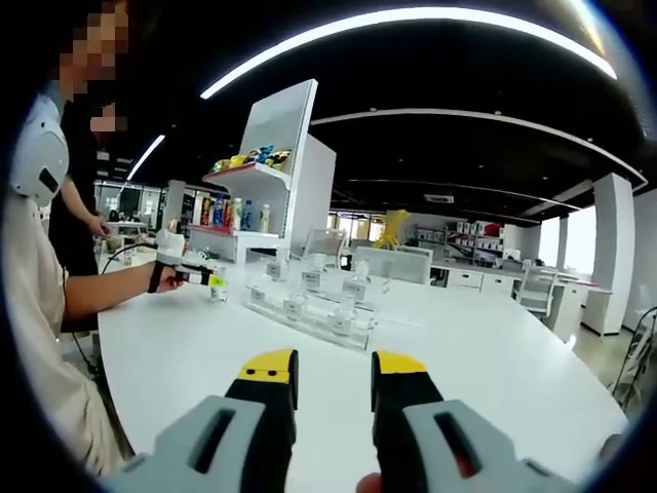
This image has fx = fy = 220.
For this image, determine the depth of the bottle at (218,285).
45.8 centimetres.

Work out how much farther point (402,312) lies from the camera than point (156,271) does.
24.8 centimetres.

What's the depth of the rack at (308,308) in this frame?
44.1 centimetres.

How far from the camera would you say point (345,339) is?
38.8 centimetres.

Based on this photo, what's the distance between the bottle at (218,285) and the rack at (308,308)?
22.9 centimetres.

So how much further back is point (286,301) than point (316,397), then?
22.9 centimetres.

